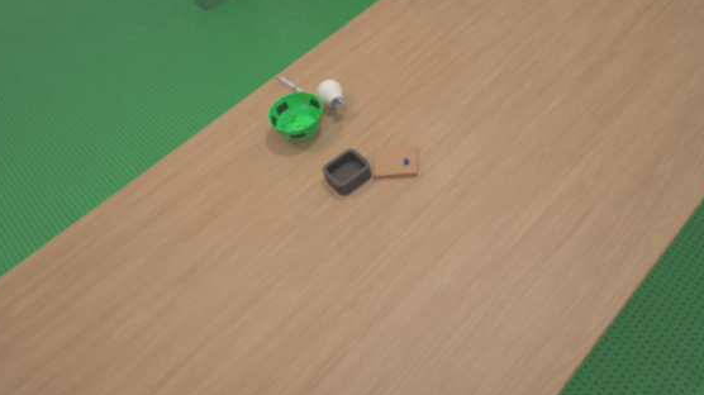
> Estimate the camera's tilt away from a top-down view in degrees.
37°
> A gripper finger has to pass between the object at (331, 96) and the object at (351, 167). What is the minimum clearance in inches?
4 inches
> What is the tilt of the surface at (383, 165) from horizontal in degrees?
0°
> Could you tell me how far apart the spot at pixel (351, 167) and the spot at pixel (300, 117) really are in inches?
7 inches
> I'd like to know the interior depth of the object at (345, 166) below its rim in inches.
1 inch
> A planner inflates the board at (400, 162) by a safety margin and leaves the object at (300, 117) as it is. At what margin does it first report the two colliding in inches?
5 inches
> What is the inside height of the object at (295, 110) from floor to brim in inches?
2 inches
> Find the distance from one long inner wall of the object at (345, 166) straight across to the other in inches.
2 inches
